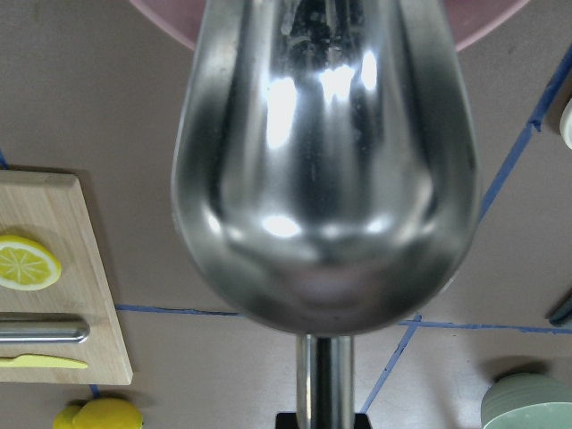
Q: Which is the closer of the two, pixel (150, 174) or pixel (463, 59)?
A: Looks like pixel (463, 59).
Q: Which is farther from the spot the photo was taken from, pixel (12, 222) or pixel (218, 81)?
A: It's pixel (12, 222).
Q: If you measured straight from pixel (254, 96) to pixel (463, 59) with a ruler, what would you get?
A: 23.1 centimeters or so.
